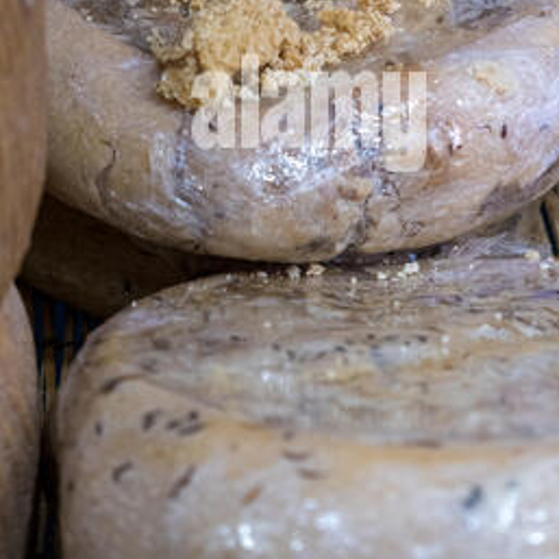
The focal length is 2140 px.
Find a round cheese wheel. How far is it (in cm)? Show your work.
Pixel: (148, 266)
Edges: (22, 266), (549, 244)
Span in the image = √((549 − 22)² + (266 − 244)²) = 527 px
Physical span ≈ 17.0 cm
Depth = focal length × physical span / span in the image = 2140 × 17.0 / 527 = 69.0 cm
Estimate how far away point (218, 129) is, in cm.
59.7
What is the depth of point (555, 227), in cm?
75.7
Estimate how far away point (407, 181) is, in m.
0.611
